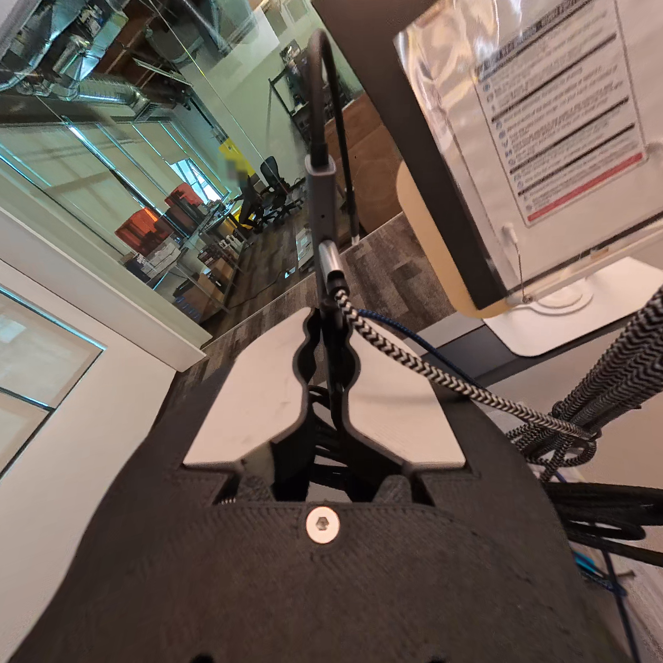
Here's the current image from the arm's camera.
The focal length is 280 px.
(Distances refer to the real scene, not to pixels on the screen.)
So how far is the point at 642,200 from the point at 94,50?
approx 465.0 centimetres

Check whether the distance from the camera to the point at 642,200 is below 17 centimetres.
Nope

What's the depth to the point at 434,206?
Estimated at 33.1 centimetres.

